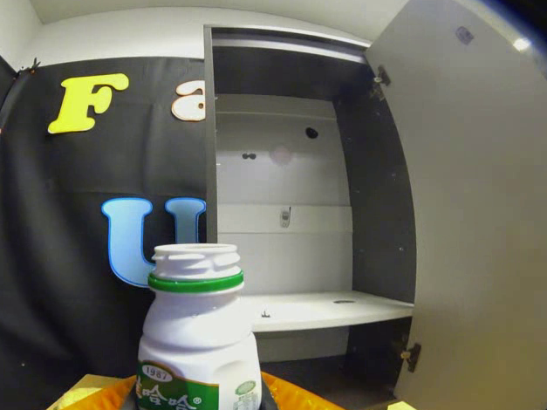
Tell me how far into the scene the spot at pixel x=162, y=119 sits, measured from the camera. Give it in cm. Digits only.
40.1
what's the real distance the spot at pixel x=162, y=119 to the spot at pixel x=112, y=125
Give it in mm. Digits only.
82
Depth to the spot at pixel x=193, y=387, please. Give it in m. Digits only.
0.077
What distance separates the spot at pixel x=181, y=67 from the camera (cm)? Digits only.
43.6
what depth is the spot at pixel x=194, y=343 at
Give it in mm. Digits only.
86
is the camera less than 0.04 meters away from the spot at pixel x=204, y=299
no
